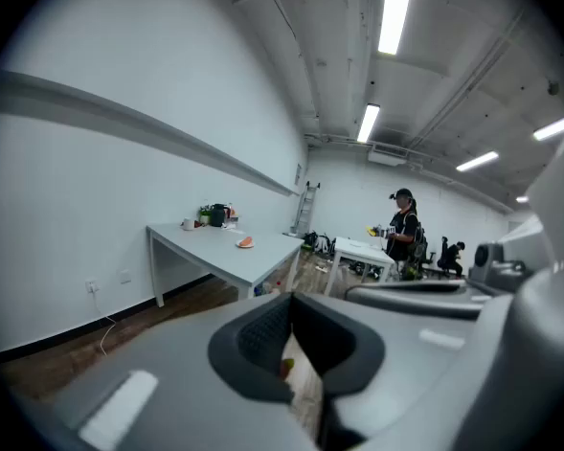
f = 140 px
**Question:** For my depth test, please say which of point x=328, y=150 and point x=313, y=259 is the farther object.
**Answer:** Point x=328, y=150.

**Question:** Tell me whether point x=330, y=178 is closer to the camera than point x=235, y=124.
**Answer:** No.

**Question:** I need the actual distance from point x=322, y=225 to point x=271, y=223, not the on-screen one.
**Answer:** About 167 cm.

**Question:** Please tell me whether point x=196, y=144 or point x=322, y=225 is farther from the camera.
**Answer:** Point x=322, y=225.

